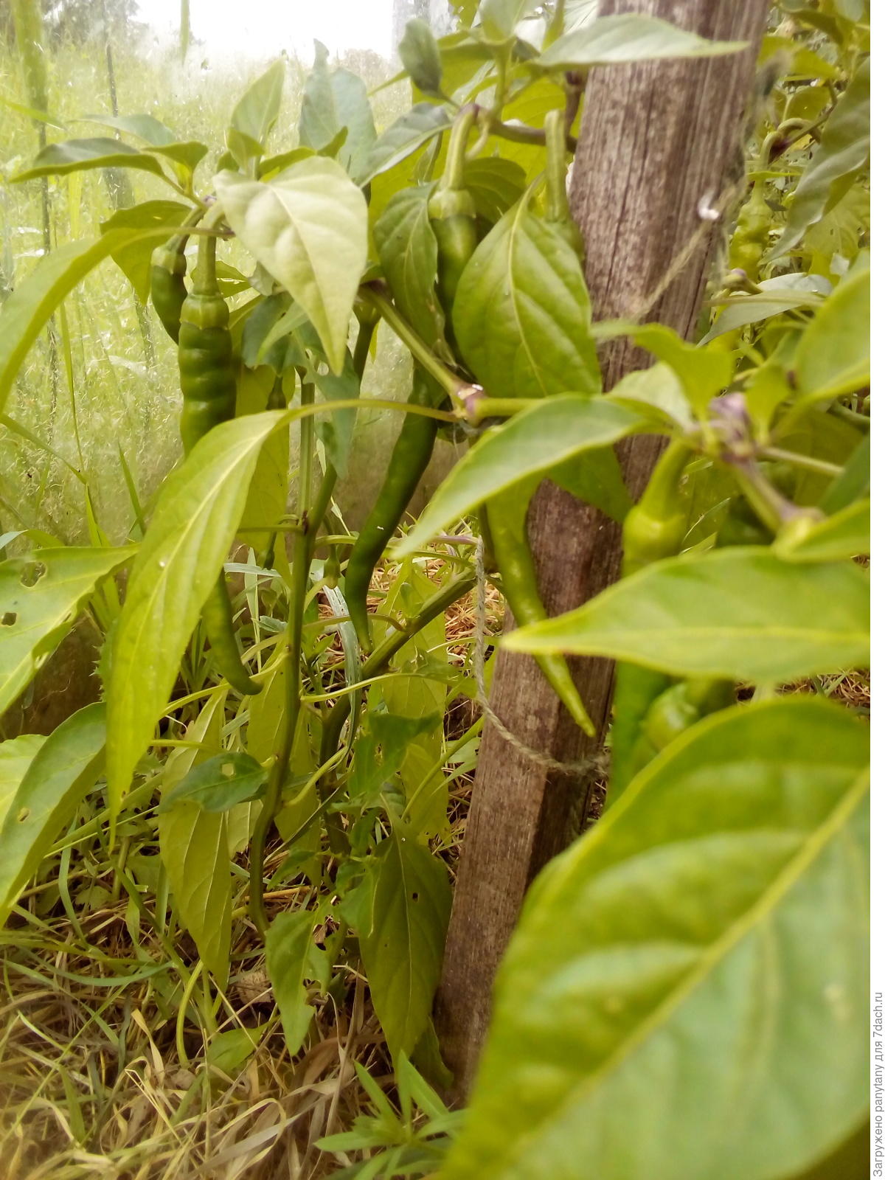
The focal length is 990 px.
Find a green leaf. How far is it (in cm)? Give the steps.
Location: (177, 581)
Edge pixels: (110, 796), (241, 418)
Size in the image = √((241 − 110)² + (796 − 418)²) = 400 px
Actual size ≈ 11.8 cm
Distance from the camera = focal length × actual size / size in the image = 990 × 11.8 / 400 = 29.2 cm
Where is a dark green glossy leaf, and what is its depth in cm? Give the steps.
Location: (720, 619)
Edge pixels: (504, 641), (869, 613)
Size in the image = √((869 − 504)² + (641 − 613)²) = 366 px
Actual size ≈ 6.7 cm
Distance from the camera = focal length × actual size / size in the image = 990 × 6.7 / 366 = 18.1 cm
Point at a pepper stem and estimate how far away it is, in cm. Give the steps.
Location: (556, 167)
Edge pixels: (554, 110), (558, 221)
Size in the image = √((558 − 554)² + (221 − 110)²) = 111 px
Actual size ≈ 3.3 cm
Distance from the camera = focal length × actual size / size in the image = 990 × 3.3 / 111 = 29.4 cm
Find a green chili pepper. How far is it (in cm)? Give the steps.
Location: (206, 416)
Edge pixels: (200, 242), (235, 688)
Size in the image = √((235 − 200)² + (688 − 242)²) = 447 px
Actual size ≈ 15.6 cm
Distance from the camera = focal length × actual size / size in the image = 990 × 15.6 / 447 = 34.6 cm
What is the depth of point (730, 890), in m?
0.168
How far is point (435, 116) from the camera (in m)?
0.308
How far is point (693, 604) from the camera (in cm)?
18.4
